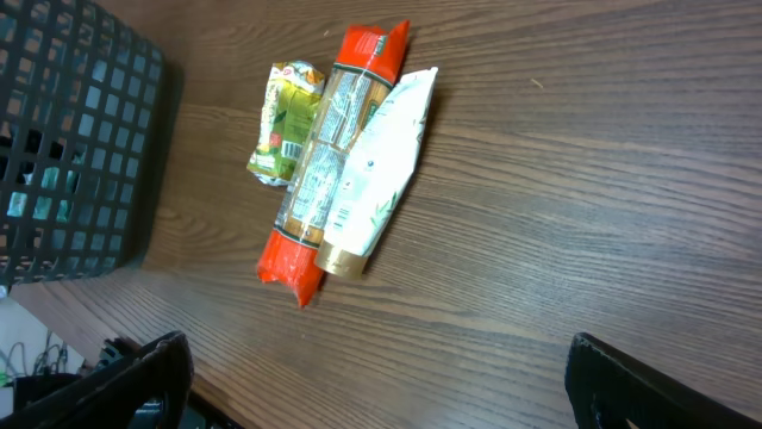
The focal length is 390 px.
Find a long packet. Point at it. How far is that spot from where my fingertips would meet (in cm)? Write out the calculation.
Where the fingertips would meet: at (376, 354), depth ~ 9.5 cm
Long packet: at (369, 60), depth ~ 38.5 cm
Ahead = object depth - fingertip depth = 38.5 - 9.5 = 29.0 cm
Right of the fingertips ~ -0.8 cm
Down from the fingertips ~ -18.7 cm
Straight-line distance = sqrt(ahead**2 + right**2 + down**2) = sqrt(29.0**2 + (-0.8)**2 + (-18.7)**2) = 34.5 cm
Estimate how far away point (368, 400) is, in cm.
36.9
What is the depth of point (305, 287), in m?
0.390
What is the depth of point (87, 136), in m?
0.485
